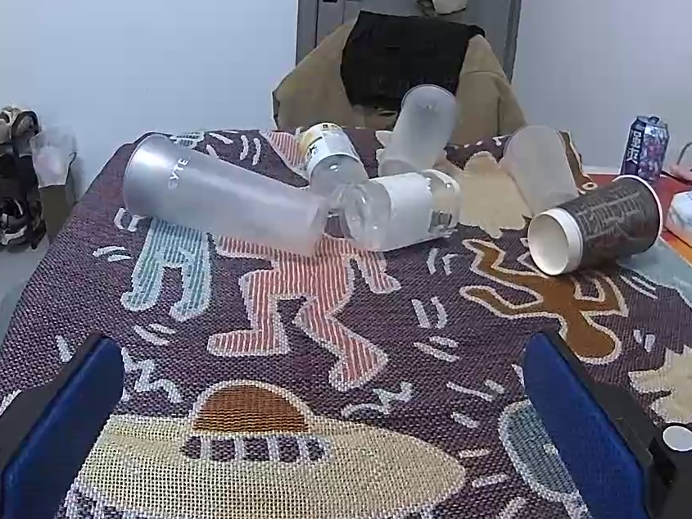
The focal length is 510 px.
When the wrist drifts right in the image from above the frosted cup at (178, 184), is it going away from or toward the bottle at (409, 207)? Toward.
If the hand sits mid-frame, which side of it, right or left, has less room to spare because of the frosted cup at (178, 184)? Left.
